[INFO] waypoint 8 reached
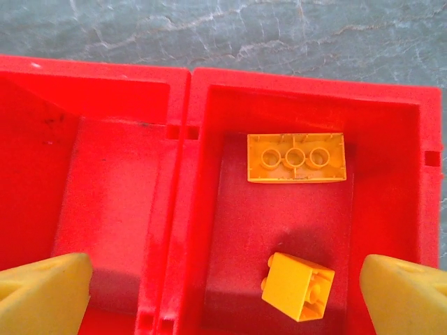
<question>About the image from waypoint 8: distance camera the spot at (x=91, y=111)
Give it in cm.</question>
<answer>Approx. 20.4 cm</answer>
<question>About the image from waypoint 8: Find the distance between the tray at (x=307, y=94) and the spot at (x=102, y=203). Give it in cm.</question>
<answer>Approx. 16.9 cm</answer>
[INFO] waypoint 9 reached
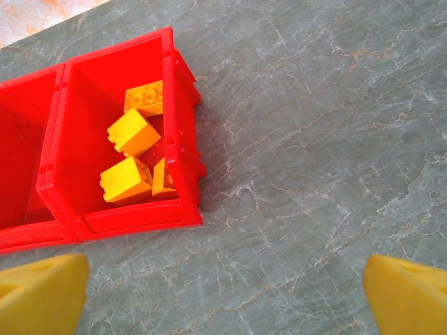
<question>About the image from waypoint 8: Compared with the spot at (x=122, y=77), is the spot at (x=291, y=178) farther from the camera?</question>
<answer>Yes</answer>
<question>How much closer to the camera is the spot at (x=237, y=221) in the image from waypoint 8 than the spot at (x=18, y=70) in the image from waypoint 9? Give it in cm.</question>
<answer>24.2 cm</answer>
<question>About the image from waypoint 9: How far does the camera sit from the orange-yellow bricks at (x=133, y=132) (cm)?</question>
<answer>Approx. 27.9 cm</answer>
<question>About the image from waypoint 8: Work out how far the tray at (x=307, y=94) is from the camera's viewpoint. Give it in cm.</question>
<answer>Approx. 13.3 cm</answer>
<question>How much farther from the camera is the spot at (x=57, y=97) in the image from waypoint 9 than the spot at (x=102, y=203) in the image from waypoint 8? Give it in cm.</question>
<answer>5.3 cm</answer>
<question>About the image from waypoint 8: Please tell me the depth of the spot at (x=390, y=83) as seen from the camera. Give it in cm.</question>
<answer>Approx. 20.8 cm</answer>
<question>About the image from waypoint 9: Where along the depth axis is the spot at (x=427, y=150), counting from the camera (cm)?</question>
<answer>Approx. 22.9 cm</answer>
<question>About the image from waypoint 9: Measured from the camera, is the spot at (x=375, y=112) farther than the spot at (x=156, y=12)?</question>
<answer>No</answer>
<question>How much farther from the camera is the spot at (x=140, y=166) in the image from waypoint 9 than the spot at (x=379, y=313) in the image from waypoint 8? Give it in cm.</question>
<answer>18.9 cm</answer>
